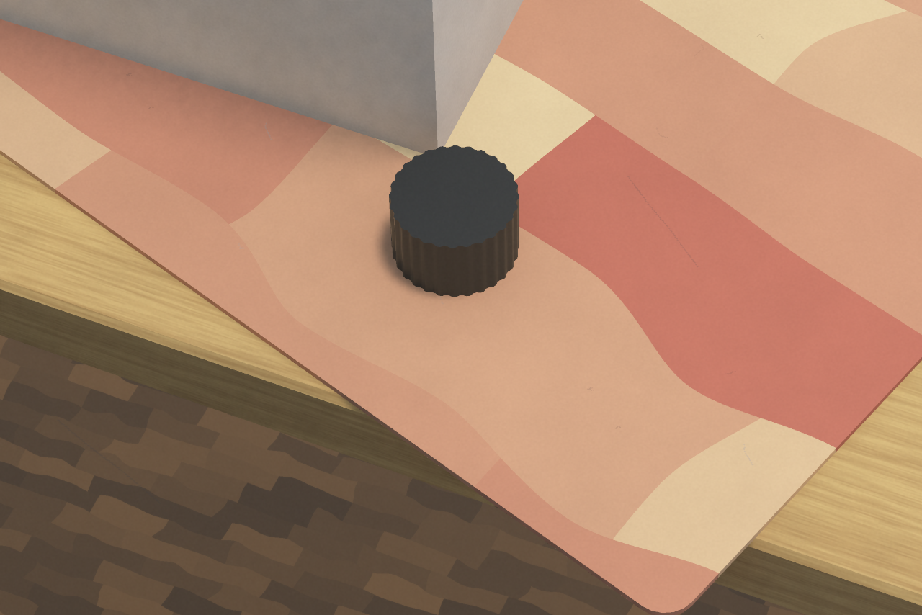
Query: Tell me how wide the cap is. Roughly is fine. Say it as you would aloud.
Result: Four centimetres.
